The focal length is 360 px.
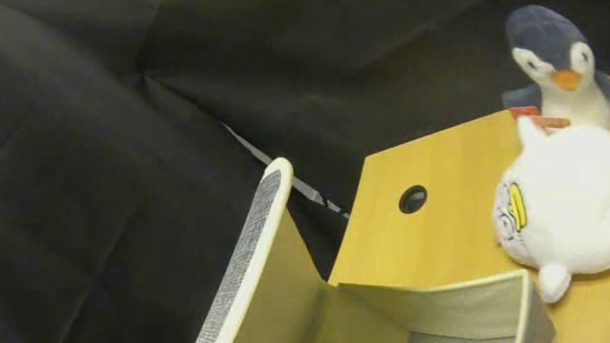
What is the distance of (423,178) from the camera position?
64.3 centimetres

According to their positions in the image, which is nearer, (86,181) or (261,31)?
(261,31)

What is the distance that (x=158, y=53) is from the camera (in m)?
0.834

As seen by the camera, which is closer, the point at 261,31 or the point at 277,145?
the point at 261,31

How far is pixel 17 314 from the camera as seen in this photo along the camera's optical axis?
558mm

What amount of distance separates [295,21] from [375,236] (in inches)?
18.32

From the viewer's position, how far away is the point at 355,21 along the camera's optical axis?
23.36 inches

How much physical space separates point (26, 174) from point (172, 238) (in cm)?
42.0

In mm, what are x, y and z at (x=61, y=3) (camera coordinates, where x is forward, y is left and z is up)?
(727, 567, 566)

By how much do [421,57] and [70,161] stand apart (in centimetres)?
82.8

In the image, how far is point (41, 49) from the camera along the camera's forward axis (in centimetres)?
78.8

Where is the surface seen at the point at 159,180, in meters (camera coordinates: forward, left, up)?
(0.878, 0.368, -0.020)

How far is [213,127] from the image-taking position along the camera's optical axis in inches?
39.09

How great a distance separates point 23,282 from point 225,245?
522 mm

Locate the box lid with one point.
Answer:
(242, 272)

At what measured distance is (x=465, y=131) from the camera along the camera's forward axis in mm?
636

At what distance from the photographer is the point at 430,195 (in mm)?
599
